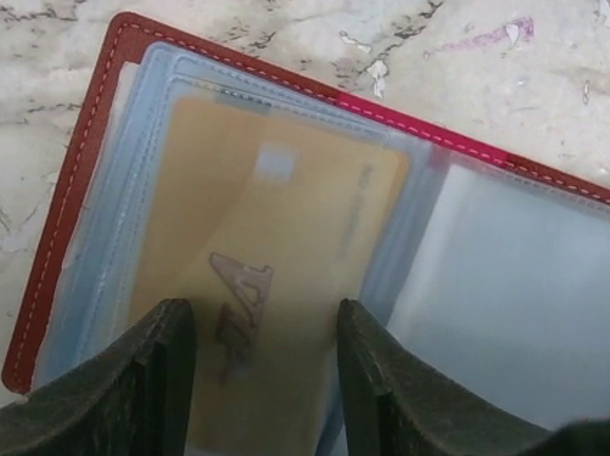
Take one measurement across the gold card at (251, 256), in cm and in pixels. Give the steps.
True size ≈ 8.8 cm
Edge pixels: (190, 445), (298, 116)
Apparent size = sqrt((298 - 190)^2 + (445 - 116)^2) = 346 px
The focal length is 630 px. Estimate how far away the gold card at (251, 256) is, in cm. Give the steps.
Distance = focal length * true size / apparent size = 630 * 8.8 / 346 = 16.0 cm
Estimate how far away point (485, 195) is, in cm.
15.2
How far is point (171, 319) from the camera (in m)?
0.127
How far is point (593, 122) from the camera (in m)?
0.149
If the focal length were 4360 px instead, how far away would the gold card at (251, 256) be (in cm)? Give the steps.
Distance = focal length * true size / apparent size = 4360 * 8.8 / 346 = 110.9 cm
